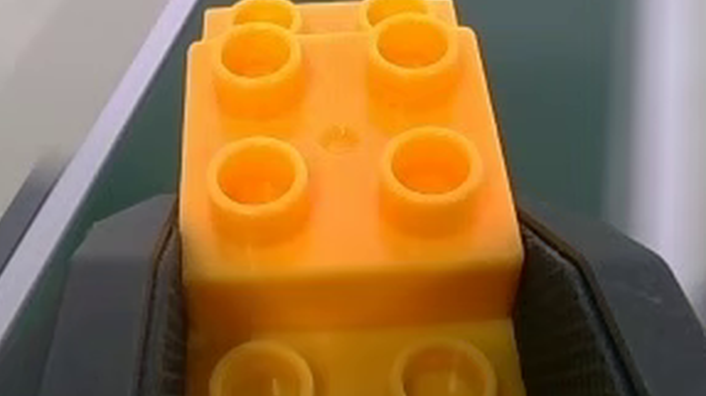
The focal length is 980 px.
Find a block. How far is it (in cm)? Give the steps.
Location: (353, 254)
Edge pixels: (184, 262), (521, 256)
Size in pixels = √((521 − 184)² + (262 − 256)²) = 337 px
True size ≈ 2.9 cm
Distance = focal length × true size / size in pixels = 980 × 2.9 / 337 = 8.4 cm
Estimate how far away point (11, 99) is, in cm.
29.8
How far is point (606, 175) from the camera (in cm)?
14.0
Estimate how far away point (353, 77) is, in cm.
10.0
